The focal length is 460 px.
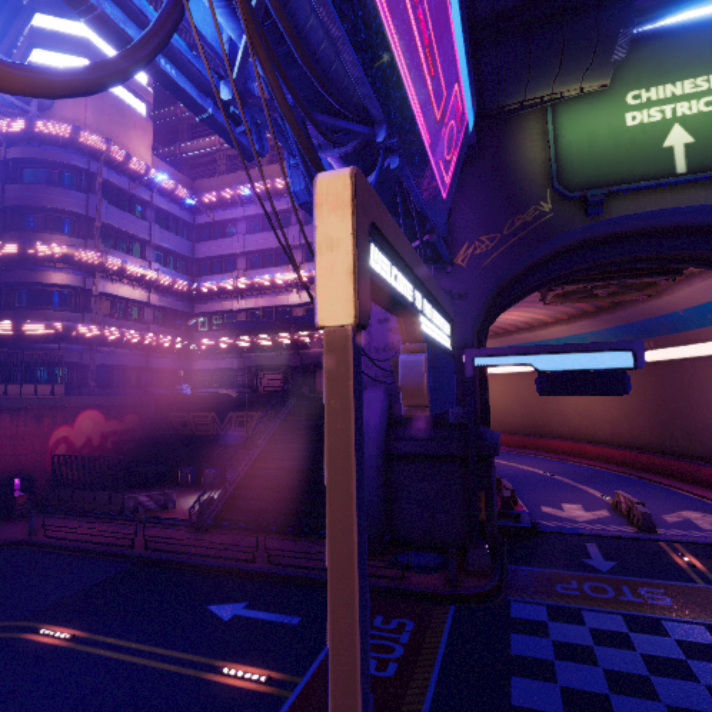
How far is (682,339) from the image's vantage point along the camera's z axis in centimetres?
2916

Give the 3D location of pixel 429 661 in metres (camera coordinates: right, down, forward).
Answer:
(1.64, 6.85, 10.60)

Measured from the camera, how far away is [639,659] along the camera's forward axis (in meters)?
10.6

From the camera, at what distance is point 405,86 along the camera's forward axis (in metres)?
8.52

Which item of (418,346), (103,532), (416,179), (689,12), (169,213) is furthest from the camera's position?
(169,213)

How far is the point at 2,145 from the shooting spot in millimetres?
27492

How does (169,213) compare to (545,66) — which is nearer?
(545,66)

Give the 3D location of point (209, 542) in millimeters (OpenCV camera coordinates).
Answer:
(-5910, 7454, 18431)

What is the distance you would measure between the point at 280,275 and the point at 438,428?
69.2 ft

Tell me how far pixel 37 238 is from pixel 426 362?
99.3 feet

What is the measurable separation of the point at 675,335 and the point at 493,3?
2571 centimetres

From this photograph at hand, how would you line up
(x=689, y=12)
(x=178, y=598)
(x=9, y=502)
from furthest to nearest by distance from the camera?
1. (x=9, y=502)
2. (x=689, y=12)
3. (x=178, y=598)

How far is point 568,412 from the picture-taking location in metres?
41.7

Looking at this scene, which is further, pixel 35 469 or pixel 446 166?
pixel 35 469

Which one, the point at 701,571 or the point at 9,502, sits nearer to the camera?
the point at 701,571

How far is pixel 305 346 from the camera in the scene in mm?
34821

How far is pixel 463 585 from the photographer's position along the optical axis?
14153mm

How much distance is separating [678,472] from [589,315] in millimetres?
11724

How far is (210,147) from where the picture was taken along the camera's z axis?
47194 millimetres

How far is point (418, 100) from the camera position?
9377 mm

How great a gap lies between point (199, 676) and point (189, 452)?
76.1 ft

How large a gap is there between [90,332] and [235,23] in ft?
86.5

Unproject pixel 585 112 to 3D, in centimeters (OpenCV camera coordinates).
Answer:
(827, -885, 1654)
